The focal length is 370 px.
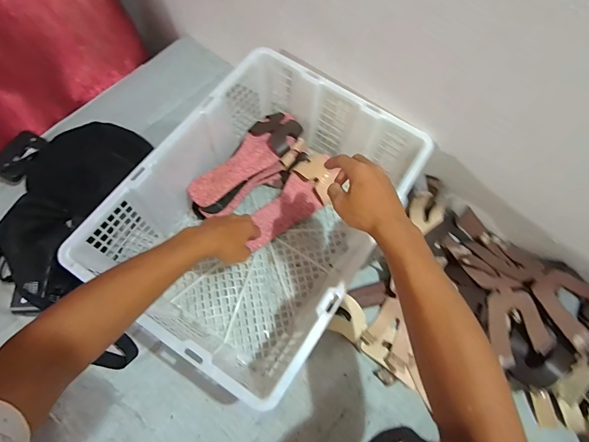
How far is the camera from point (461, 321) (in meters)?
0.334

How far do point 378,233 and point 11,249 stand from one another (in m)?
0.566

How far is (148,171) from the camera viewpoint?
21.56 inches

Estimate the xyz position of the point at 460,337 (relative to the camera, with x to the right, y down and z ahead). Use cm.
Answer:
(14.7, 10.4, 32.6)

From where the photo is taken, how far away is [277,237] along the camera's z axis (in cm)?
67.7

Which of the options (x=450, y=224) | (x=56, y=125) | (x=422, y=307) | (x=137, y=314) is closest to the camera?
(x=422, y=307)

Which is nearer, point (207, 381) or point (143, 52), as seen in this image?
point (207, 381)

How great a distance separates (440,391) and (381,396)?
0.297 m

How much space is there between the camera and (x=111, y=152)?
0.678 m

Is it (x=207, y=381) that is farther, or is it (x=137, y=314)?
(x=207, y=381)

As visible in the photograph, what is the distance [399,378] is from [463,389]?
309 mm

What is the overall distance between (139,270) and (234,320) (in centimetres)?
24.5

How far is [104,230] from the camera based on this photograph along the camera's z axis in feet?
1.741

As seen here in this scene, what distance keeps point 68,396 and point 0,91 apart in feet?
1.773

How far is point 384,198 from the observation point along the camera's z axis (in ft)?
1.372

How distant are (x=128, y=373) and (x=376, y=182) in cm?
48.6

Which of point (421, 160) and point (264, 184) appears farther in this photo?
point (264, 184)

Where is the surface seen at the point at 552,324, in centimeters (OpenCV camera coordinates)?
(38.5, 15.4, 54.5)

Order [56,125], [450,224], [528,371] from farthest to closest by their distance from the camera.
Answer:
[56,125], [450,224], [528,371]

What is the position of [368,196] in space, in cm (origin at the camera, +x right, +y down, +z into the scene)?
(8.6, -2.8, 42.3)

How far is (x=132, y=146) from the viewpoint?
0.690 meters

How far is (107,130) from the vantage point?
661 millimetres

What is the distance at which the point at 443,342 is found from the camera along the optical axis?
13.00 inches
